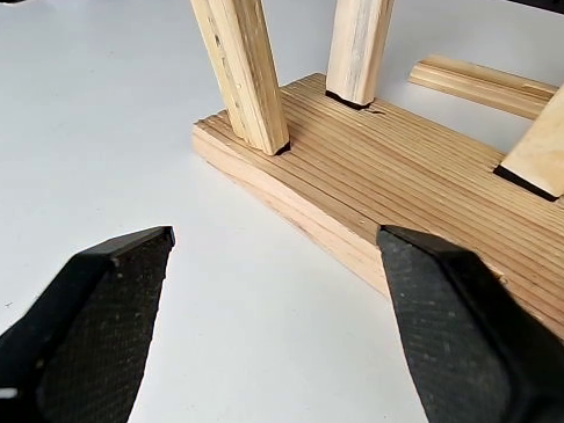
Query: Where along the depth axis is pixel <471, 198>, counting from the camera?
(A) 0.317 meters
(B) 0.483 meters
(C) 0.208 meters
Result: (C)
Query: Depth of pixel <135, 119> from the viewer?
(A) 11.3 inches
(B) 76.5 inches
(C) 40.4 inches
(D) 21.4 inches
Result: (A)
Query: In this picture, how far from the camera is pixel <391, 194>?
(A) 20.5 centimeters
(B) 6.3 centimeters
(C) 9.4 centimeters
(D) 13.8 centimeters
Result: (A)
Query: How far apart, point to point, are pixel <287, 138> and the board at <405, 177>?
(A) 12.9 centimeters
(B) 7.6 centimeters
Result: (B)
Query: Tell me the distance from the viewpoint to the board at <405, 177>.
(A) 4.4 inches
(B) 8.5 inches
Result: (B)
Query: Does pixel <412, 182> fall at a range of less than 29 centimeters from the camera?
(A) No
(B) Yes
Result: (B)
